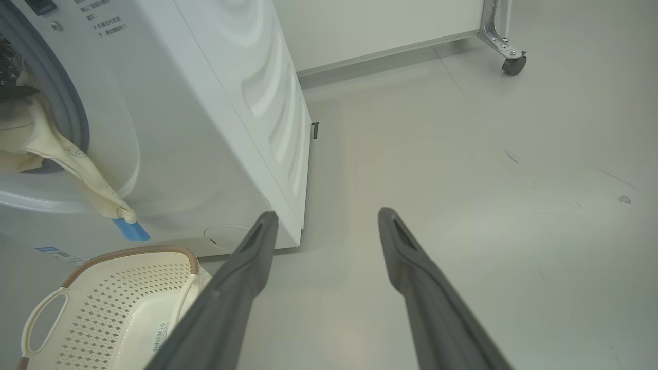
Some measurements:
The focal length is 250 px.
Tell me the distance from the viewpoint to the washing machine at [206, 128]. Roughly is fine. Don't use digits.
twenty-eight centimetres

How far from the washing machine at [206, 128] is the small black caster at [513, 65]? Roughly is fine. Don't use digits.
eighty-one centimetres

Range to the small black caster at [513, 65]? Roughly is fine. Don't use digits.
sixty-nine centimetres

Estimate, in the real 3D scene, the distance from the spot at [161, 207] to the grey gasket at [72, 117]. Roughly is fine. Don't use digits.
sixteen centimetres

